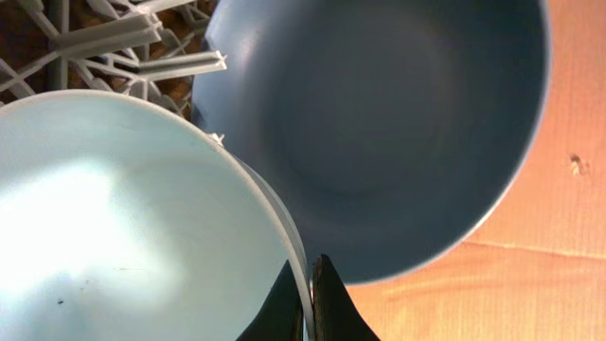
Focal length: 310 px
1. Tell me how far into the scene the spot at 462,264 sits, measured from the camera. Say it as you would aloud.
forty-two centimetres
2. What's the depth of the spot at 245,243 in this frame? Say it as you would aloud.
eleven centimetres
3. The spot at 46,300 is how far from the camera? Say it as you would aloud.
twelve centimetres
4. Find the difference in distance from the camera, the spot at 541,216 versus the spot at 39,143. Say it as you would aloud.
twenty-eight centimetres
5. checking depth order, the spot at 530,170 or the spot at 332,112 nearer the camera?
the spot at 332,112
